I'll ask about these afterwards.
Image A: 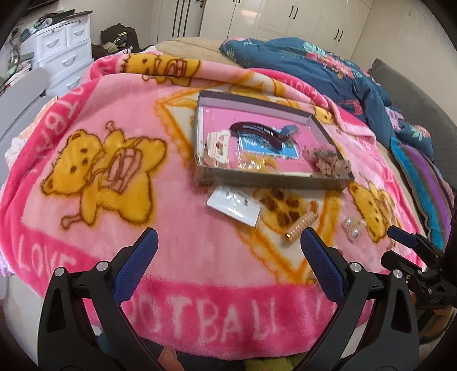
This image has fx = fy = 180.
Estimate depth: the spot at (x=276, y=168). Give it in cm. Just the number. 28.8
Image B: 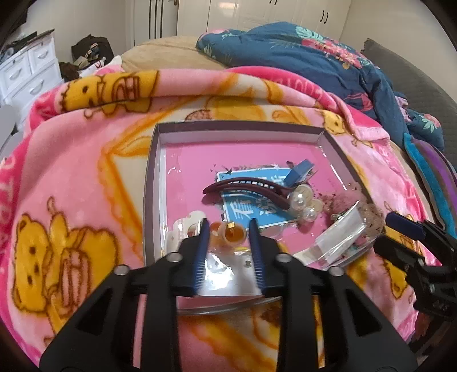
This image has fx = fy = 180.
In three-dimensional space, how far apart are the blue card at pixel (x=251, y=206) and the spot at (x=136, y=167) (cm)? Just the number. 15.9
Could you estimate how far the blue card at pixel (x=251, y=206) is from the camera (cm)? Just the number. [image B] 20.9
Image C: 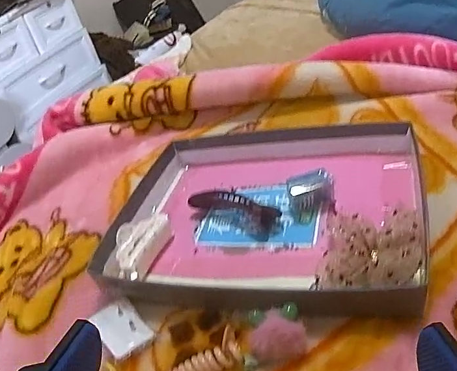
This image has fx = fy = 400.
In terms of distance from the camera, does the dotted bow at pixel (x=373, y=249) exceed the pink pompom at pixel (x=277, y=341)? Yes.
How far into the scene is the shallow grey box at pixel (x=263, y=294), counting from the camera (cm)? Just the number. 29.3
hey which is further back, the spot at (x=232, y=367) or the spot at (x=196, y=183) spot at (x=196, y=183)
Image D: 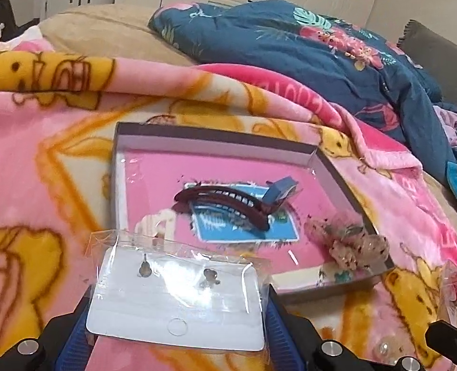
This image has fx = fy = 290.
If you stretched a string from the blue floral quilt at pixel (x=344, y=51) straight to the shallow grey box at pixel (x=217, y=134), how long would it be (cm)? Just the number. 44.8
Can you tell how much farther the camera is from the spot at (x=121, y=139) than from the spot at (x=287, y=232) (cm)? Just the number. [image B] 4.2
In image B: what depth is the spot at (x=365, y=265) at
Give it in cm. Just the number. 17.9
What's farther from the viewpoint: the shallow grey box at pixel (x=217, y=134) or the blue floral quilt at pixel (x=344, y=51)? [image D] blue floral quilt
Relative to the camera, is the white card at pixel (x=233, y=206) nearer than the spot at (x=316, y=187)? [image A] Yes.
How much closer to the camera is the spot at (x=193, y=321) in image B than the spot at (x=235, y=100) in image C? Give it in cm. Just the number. 46.5
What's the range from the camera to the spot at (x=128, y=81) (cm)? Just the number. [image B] 24.2
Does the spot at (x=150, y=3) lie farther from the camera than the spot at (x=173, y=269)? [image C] Yes.
